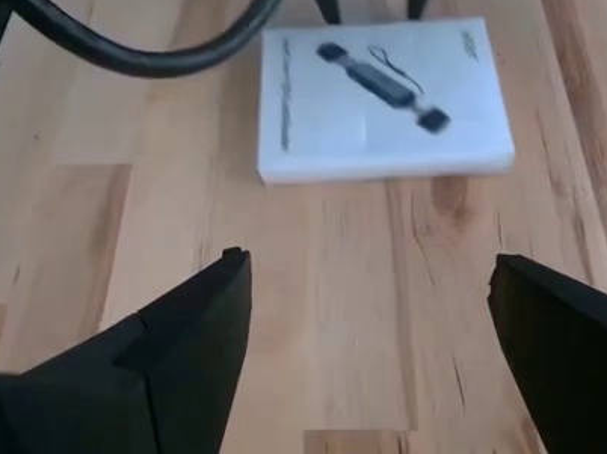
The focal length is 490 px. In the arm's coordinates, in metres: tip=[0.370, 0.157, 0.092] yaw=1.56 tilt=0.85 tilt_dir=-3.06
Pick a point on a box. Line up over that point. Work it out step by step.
Box: at (384, 107)
Where the gripper would land: (378, 347)
Gap right in the picture ≈ 0.007 m
Gap up in the picture ≈ 0.105 m
Picture right, in the arm's axes = (cos(yaw), sin(yaw)) = (cos(1.56), sin(1.56)) = (0.011, 1.000)
Picture up, in the arm's axes = (-sin(yaw), cos(yaw)) = (-1.000, 0.011)
Move = gap right × picture right + gap up × picture up = 0.007 × (0.011, 1.000) + 0.105 × (-1.000, 0.011) = (-0.105, 0.008) m
New position = tip + move = (0.370, 0.157) + (-0.105, 0.008) = (0.265, 0.165) m
Length of the move = √((-0.105)² + 0.008²) = 0.105 m
Lined up already (within 0.02 m)? 0.105 ≥ 0.02, so no
